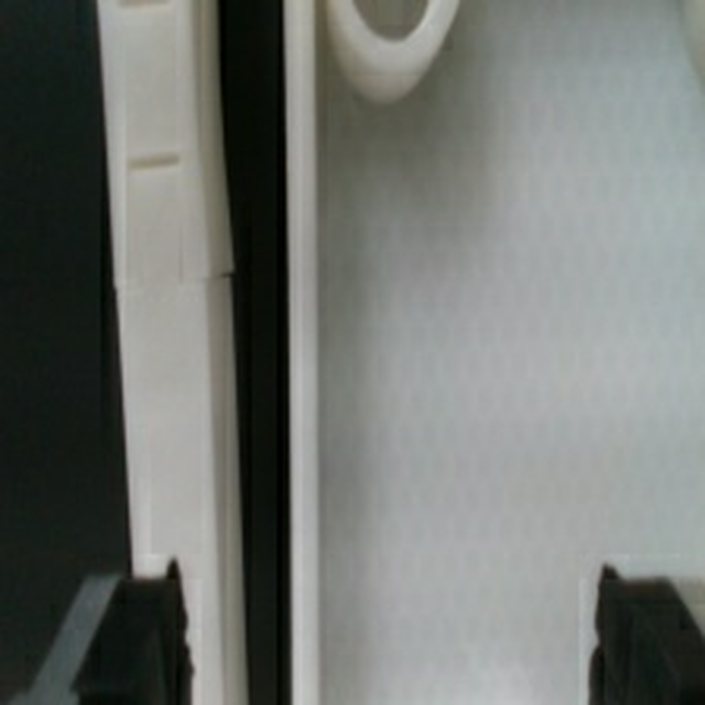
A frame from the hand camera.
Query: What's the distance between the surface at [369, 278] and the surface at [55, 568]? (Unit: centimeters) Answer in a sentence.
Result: The real-world distance between the surface at [369, 278] and the surface at [55, 568] is approximately 10.2 centimeters.
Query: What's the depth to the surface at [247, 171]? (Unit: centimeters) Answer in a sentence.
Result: The surface at [247, 171] lies at roughly 13.9 centimeters from the camera.
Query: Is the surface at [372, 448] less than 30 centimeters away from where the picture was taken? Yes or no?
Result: yes
